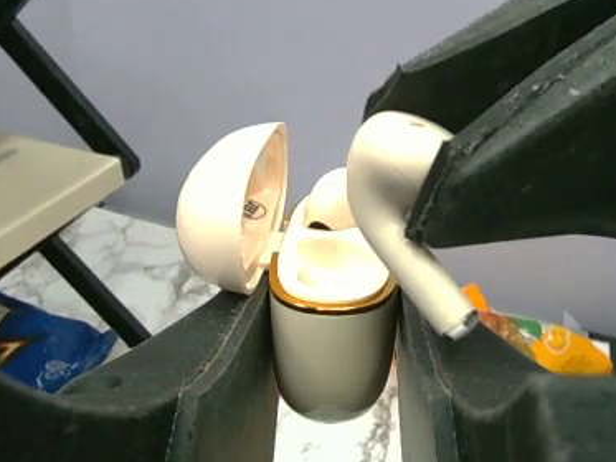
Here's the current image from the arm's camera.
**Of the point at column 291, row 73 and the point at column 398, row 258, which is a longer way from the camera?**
That would be the point at column 291, row 73.

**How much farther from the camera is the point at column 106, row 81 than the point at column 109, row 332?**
Depth difference is 27.7 centimeters.

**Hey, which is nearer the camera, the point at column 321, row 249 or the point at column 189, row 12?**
Closer: the point at column 321, row 249

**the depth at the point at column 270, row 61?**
Approximately 74.2 centimeters.

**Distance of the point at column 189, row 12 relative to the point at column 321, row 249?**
Straight line: 70.2 centimeters.

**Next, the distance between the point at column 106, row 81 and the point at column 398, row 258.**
Looks like 82.6 centimeters.

